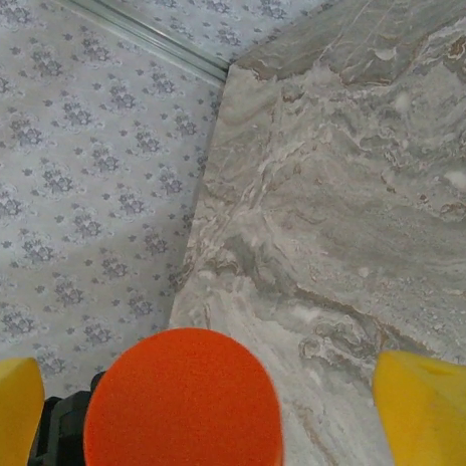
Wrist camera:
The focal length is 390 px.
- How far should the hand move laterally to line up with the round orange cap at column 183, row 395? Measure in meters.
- Left by 0.006 metres.
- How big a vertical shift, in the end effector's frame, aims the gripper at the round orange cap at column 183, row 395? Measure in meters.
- Down by 0.012 metres.
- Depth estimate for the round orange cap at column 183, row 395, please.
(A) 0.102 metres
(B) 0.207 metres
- (A) 0.102 metres
